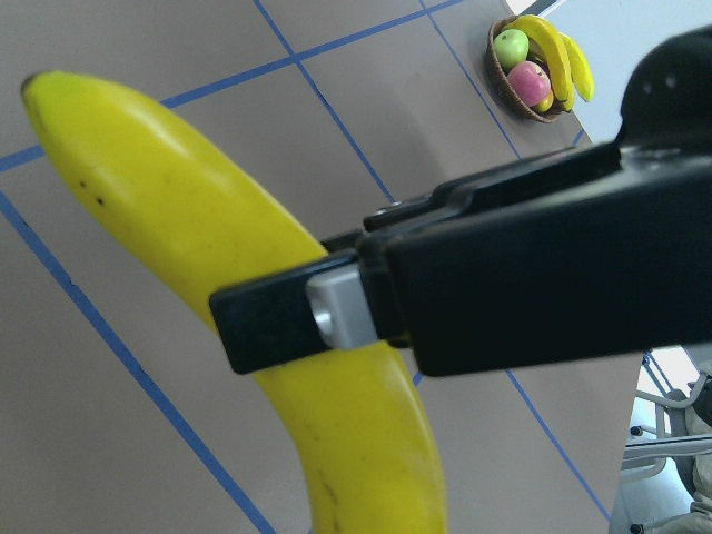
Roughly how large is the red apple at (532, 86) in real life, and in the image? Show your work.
Physical size ≈ 8.1 cm
Edges: (516, 65), (542, 98)
Size in the image = √((542 − 516)² + (98 − 65)²) = 42 px
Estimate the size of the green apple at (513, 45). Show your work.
Physical size ≈ 6.5 cm
Edges: (496, 57), (526, 37)
Size in the image = √((526 − 496)² + (57 − 37)²) = 36 px
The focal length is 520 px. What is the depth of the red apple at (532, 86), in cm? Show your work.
Depth = focal length × physical size ÷ size in the image = 520 × 8.1 ÷ 42 = 100.3 cm
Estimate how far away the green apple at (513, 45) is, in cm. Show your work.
Depth = focal length × physical size ÷ size in the image = 520 × 6.5 ÷ 36 = 93.9 cm
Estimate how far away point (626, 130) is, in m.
0.159
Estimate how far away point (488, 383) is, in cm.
69.0
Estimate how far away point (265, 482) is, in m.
0.442
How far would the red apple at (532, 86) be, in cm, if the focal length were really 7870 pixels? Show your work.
Depth = focal length × physical size ÷ size in the image = 7870 × 8.1 ÷ 42 = 1517.8 cm
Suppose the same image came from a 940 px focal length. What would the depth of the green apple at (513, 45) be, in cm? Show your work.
Depth = focal length × physical size ÷ size in the image = 940 × 6.5 ÷ 36 = 169.7 cm
